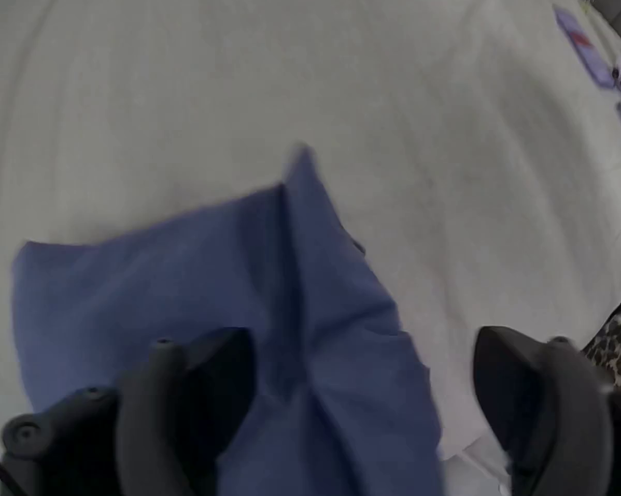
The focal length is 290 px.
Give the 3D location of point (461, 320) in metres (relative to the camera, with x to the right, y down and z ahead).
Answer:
(0.096, 0.051, 0.173)

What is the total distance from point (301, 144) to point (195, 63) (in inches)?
4.26

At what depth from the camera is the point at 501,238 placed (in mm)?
180

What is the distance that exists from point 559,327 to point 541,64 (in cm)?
29.0

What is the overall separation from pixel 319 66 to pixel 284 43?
0.117 feet

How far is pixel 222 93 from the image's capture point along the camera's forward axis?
0.177m

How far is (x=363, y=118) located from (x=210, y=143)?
0.337 feet

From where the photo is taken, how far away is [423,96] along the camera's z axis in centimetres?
19.1

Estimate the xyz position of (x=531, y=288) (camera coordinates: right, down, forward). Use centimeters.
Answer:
(16.3, 3.8, 17.9)

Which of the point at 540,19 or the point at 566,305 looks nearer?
the point at 566,305

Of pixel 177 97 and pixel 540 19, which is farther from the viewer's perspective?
pixel 540 19

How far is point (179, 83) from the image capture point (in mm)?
176

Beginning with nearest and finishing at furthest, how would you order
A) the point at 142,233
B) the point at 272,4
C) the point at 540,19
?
the point at 142,233, the point at 272,4, the point at 540,19

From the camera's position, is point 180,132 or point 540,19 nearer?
point 180,132

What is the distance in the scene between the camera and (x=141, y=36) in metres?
0.180

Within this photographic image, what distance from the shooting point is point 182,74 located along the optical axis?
177 millimetres

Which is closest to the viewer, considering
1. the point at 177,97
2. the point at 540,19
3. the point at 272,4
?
the point at 177,97

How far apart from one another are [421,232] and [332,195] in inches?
2.41

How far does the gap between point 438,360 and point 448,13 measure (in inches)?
12.86

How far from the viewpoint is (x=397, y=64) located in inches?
7.64

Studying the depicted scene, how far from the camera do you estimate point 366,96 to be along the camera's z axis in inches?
7.36

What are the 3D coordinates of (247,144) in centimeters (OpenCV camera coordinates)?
(-4.1, -6.2, 17.3)

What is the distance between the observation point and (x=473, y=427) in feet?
0.556
